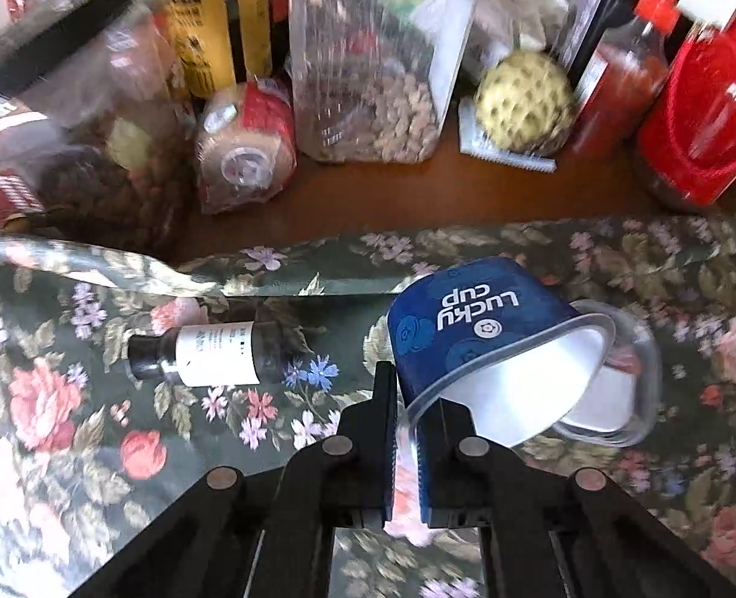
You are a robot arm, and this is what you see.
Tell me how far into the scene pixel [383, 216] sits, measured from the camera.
The camera is 8.4 inches from pixel [383, 216].

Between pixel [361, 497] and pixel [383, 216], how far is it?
Around 6.6 inches.

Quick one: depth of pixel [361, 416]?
Looks like 3.6 inches.

